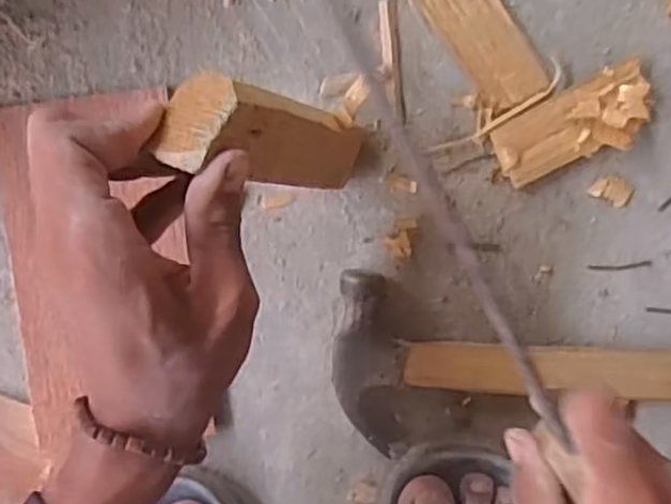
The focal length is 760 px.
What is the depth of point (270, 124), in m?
0.322
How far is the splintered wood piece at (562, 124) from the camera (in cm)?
40.5
